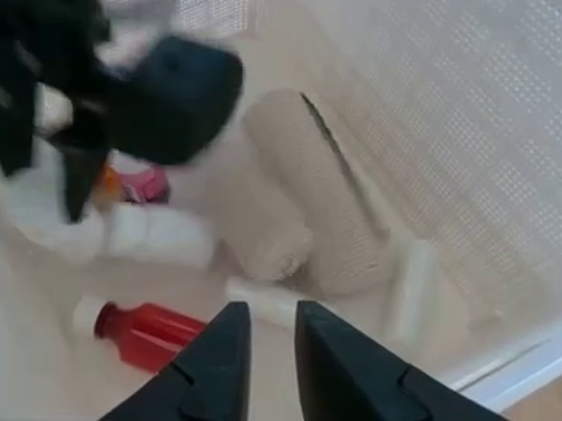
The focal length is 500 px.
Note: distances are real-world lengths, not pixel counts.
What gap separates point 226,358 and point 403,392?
1.02 inches

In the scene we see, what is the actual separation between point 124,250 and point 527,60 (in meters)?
0.265

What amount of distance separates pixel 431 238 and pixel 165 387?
0.348m

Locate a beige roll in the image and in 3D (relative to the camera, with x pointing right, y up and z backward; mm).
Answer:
[306,204], at (17, 4, -361)

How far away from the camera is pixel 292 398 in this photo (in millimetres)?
330

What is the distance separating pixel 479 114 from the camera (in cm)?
31.5

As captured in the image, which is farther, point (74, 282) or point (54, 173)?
point (74, 282)

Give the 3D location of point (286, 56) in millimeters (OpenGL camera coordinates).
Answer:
(3, 137, -457)

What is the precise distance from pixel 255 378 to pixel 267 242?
0.303 ft

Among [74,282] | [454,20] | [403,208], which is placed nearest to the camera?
[454,20]

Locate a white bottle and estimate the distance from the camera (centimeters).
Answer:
(161, 236), 34.9 centimeters

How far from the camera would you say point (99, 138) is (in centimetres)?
22.5

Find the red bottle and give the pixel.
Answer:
(152, 326)

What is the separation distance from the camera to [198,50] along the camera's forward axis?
0.206m

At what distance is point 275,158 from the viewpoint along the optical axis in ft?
1.234

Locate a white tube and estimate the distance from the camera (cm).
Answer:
(414,286), 35.3 cm

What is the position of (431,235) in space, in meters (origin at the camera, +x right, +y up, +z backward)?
(0.110, -0.019, -0.389)

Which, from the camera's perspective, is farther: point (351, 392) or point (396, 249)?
point (396, 249)

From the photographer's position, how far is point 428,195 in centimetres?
37.7

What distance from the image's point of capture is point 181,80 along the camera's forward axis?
196mm

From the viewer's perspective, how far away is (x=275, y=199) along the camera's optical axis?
0.355 m
